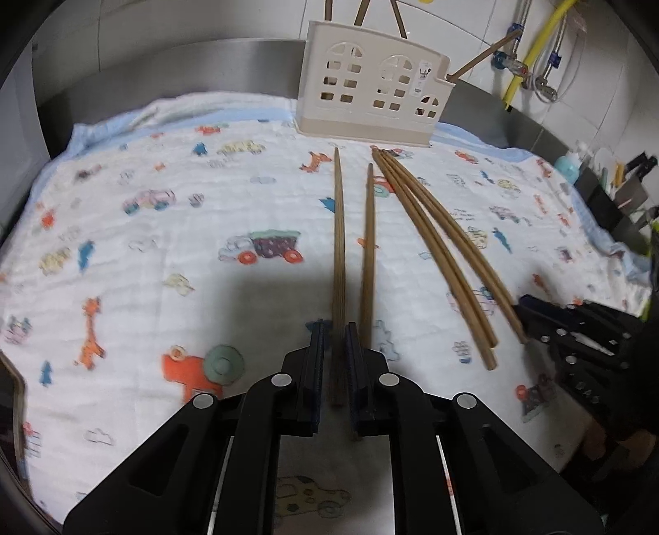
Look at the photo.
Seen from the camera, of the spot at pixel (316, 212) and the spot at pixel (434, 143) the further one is the spot at pixel (434, 143).
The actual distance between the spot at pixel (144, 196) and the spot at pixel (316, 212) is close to 15.3 centimetres.
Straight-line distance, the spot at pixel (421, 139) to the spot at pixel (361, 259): 24.5 centimetres.
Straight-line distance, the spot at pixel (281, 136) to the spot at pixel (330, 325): 22.5 centimetres.
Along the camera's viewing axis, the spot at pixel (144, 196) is 16.9 centimetres out.
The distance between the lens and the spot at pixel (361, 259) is 16.8 centimetres.
